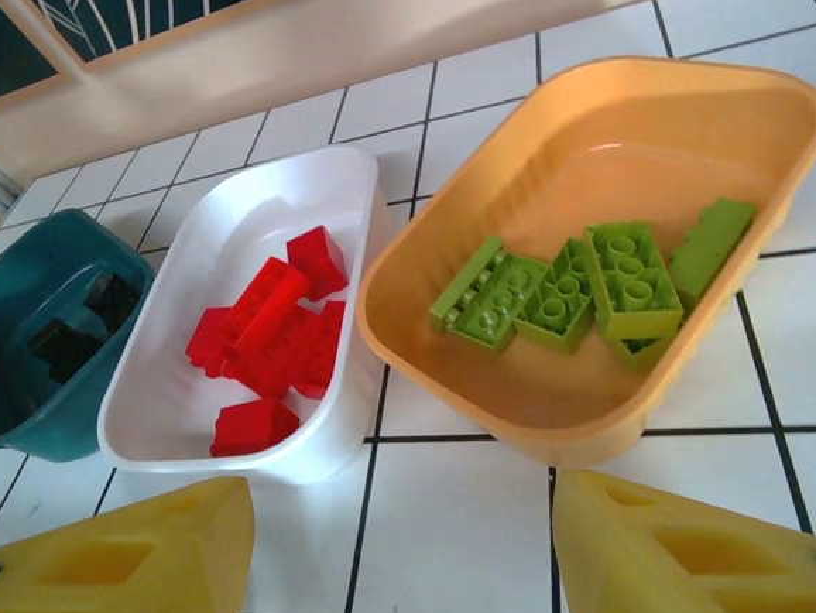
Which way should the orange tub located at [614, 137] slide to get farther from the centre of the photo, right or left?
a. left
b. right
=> b. right
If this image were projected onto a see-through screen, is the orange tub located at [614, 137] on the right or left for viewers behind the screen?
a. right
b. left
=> b. left
